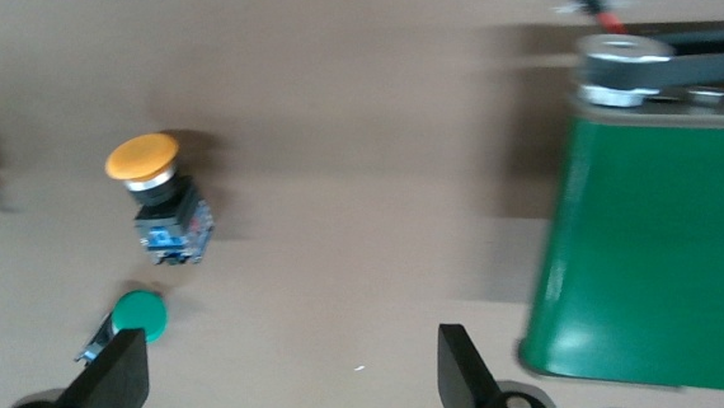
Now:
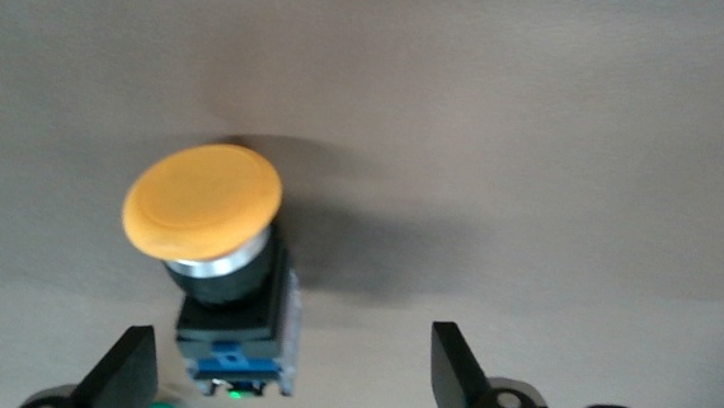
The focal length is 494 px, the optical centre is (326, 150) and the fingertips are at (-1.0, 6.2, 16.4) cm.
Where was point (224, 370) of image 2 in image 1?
[162, 245]
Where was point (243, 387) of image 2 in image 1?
[172, 255]
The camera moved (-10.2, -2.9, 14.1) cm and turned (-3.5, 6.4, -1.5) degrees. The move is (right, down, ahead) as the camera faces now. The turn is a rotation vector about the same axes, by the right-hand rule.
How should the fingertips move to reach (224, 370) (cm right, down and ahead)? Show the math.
Match in image 1: (162, 245)
Lens distortion: small
Without the rotation = (162, 245) rotated by (3.5, -6.4, 1.5) degrees = (98, 212)
Disparity in y = 212 - 370 = -158 px
Pixels from centre = 212 - 150 = 62 px
Depth = (focal length * move down - pixels from centre * move ahead) / disparity = (494 * (-2.9) - 62 * 14.1) / (-158) = (-1432.6 - 874.2) / (-158) = -2306.8 / (-158) = 14.6 cm
Right of the camera = (x - centre x) * depth / focal length = (224 - 326) * 14.6 / 494 = -3.0 cm
Down from the camera = (y - centre y) * depth / focal length = (370 - 150) * 14.6 / 494 = 6.5 cm
From the fingertips = (right, down, depth) - fingertips = (-3.0, 6.5, 14.6) - (-1.0, 6.2, 16.4) = (-2.0, 0.3, -1.8) cm
Between the fingers? maybe
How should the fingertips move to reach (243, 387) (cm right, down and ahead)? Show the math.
Match in image 1: (172, 255)
Lens distortion: small
Without the rotation = (172, 255) rotated by (3.5, -6.4, 1.5) degrees = (109, 223)
Disparity in y = 223 - 387 = -164 px
Pixels from centre = 223 - 150 = 73 px
Depth = (focal length * move down - pixels from centre * move ahead) / disparity = (494 * (-2.9) - 73 * 14.1) / (-164) = (-1432.6 - 1029.3) / (-164) = -2461.9 / (-164) = 15.0 cm
Right of the camera = (x - centre x) * depth / focal length = (243 - 326) * 15.0 / 494 = -2.5 cm
Down from the camera = (y - centre y) * depth / focal length = (387 - 150) * 15.0 / 494 = 7.2 cm
From the fingertips = (right, down, depth) - fingertips = (-2.5, 7.2, 15.0) - (-1.0, 6.2, 16.4) = (-1.5, 1.0, -1.4) cm
Between the fingers? yes
